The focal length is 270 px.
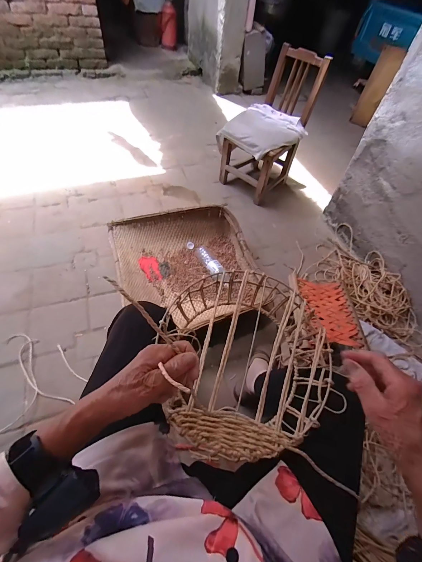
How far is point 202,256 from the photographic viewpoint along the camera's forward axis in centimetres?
119.3

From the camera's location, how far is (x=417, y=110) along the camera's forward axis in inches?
37.93

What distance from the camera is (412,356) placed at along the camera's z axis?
1.085 meters

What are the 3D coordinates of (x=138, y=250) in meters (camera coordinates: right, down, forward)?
(-0.327, -0.140, 1.210)

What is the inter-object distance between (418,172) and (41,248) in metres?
1.588

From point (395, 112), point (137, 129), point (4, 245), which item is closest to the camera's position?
point (395, 112)

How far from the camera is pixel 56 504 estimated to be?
9.96 inches

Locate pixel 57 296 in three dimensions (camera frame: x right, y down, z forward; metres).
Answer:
(-0.617, 0.064, 1.077)

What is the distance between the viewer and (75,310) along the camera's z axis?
102.1 centimetres

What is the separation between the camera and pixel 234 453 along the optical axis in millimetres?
367

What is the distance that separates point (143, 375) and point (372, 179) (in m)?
1.331

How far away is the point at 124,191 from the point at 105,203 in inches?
5.47

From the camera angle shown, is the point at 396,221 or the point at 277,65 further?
the point at 277,65

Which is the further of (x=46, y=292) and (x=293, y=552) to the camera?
(x=46, y=292)

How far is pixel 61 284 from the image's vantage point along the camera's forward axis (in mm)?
1106

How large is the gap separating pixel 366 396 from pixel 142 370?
25.2 centimetres

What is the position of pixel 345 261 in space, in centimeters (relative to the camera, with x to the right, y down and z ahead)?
(67.6, -9.6, 134.3)

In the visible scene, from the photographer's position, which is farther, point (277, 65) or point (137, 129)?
point (137, 129)

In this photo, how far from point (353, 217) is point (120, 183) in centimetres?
129.8

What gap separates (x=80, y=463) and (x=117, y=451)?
47mm

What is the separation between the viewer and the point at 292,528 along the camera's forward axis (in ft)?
1.137

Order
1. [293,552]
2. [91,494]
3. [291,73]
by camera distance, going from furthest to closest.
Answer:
[291,73]
[293,552]
[91,494]

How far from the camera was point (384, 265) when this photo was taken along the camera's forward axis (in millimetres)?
1246
